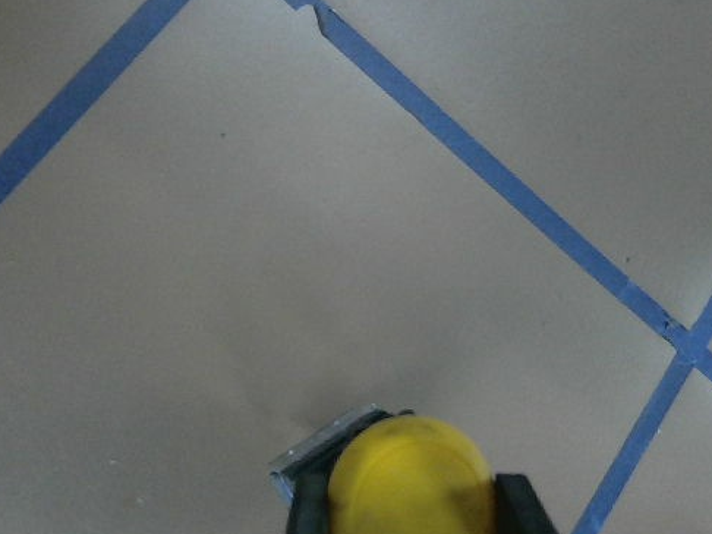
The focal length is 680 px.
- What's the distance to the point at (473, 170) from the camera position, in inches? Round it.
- The camera is 10 inches from the point at (473, 170).
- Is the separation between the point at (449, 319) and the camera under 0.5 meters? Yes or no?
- yes
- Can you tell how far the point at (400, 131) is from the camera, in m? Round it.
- It's about 0.25 meters away.
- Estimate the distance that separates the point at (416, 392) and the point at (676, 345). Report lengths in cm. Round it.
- They're about 11 centimeters apart.
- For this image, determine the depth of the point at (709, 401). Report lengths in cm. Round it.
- About 27 centimeters from the camera.
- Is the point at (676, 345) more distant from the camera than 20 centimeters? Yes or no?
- yes
